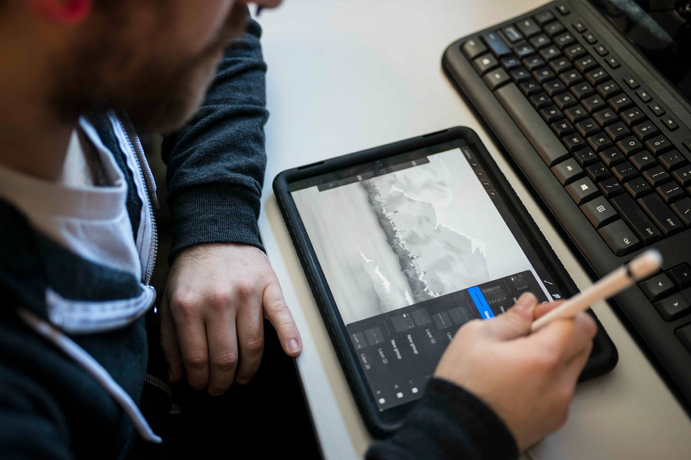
Guess the length of the tablet located at (414, 259).
Looks like 28.3cm.
distance the keyboard key located at (531, 125) and the tablet located at (414, 259)
Roughly 17.3cm in a straight line.
What's the span of the shift key located at (635, 219) along its longest direction?
4.8cm.
Pick the farther one: the keyboard key located at (531, 125) or the white stylus pen located at (604, 288).
The keyboard key is farther.
